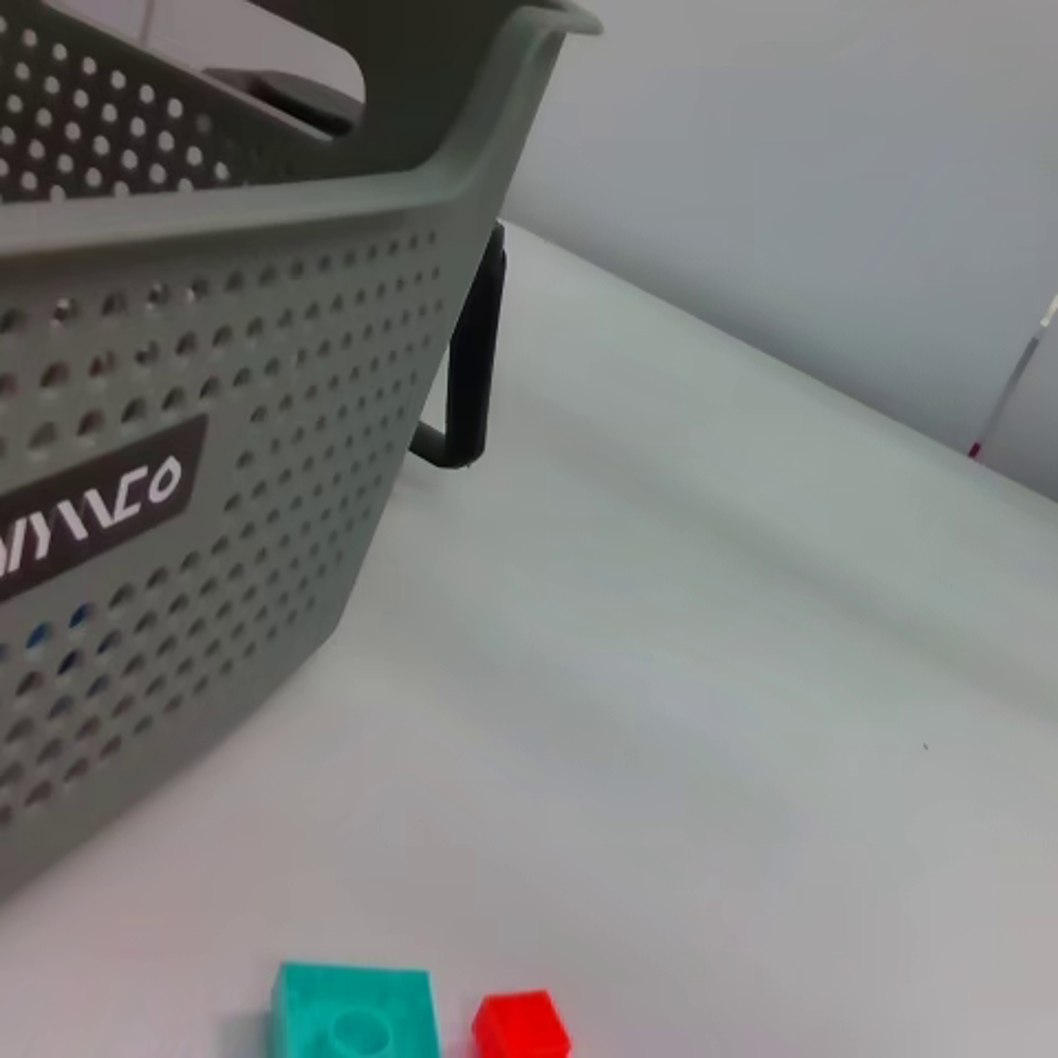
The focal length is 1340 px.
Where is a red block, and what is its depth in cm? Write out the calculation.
Position in the image: (514, 1026)
Edge pixels: (474, 1023), (560, 1023)
Apparent span = 560 - 474 = 86 px
Real span: about 1.8 cm
Depth = focal length * real span / apparent span = 1340 * 1.8 / 86 = 28.0 cm
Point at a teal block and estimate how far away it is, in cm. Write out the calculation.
Position in the image: (331, 1012)
Edge pixels: (272, 1010), (433, 1010)
Apparent span = 433 - 272 = 161 px
Real span: about 3.1 cm
Depth = focal length * real span / apparent span = 1340 * 3.1 / 161 = 25.8 cm
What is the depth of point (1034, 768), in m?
0.514
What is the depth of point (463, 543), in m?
0.486
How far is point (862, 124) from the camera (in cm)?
85.3
